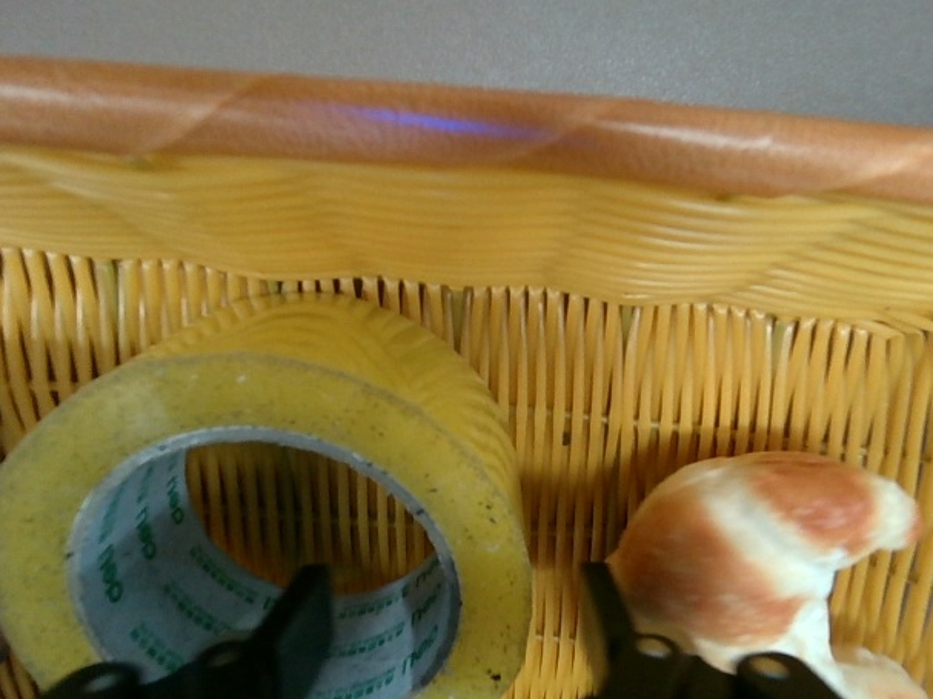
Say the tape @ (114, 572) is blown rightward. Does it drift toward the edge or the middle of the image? the middle
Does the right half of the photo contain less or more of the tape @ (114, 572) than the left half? less
